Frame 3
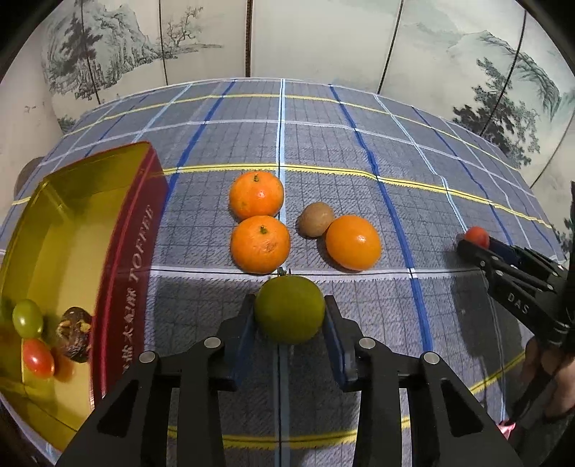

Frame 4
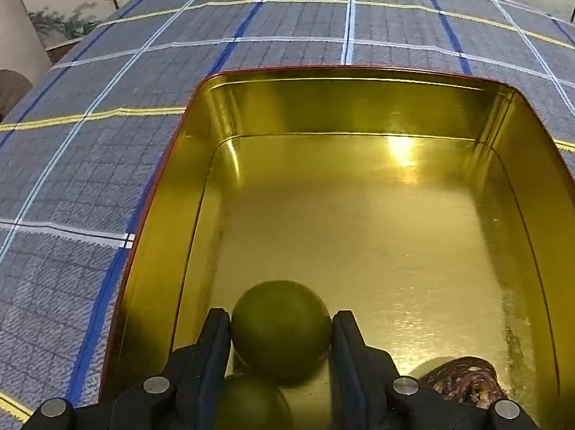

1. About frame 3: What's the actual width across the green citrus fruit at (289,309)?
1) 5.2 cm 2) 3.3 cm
2)
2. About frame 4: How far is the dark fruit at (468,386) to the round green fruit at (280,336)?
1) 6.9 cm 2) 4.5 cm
1)
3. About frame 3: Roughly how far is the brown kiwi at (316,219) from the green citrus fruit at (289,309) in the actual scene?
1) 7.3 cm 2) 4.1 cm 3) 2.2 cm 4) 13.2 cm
1)
